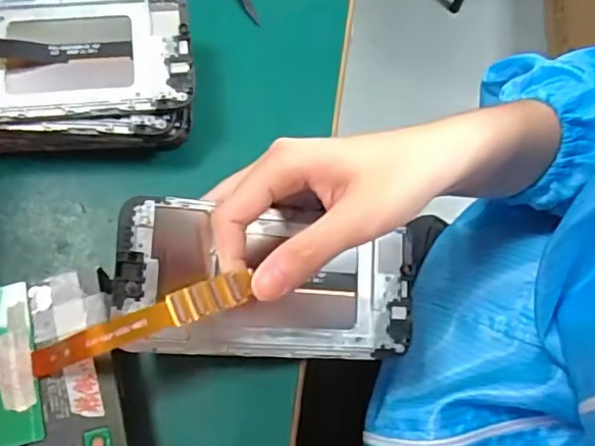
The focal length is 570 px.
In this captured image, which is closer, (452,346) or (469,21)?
(452,346)

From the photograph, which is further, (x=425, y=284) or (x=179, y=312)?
(x=425, y=284)

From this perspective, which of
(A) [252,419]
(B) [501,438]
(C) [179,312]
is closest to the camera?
(C) [179,312]

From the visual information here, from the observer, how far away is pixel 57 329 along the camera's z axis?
0.871ft

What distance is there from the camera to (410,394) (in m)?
0.383

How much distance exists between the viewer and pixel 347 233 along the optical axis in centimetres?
25.9

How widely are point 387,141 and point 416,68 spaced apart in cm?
114.5

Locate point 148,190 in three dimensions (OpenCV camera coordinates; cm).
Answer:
(-8.8, -1.9, 32.7)

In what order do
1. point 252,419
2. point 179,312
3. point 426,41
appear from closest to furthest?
point 179,312, point 252,419, point 426,41

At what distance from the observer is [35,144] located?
309 mm

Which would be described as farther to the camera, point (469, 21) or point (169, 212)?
point (469, 21)

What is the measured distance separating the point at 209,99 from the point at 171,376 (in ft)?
0.748

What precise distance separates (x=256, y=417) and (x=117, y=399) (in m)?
0.079

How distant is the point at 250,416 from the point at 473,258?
0.211m

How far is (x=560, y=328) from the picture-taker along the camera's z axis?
34.3 cm

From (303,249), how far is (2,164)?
7.74 inches

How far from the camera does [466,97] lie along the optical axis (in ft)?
4.582

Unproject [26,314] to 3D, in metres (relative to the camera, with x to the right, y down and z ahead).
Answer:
(-0.133, 0.045, 0.265)

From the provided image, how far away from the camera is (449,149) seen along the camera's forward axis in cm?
28.9

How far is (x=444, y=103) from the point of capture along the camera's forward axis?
139.9 cm

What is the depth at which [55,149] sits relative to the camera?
12.41 inches

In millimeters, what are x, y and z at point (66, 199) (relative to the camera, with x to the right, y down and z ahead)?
(-135, -14, 317)

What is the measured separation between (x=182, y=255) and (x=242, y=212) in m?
0.039
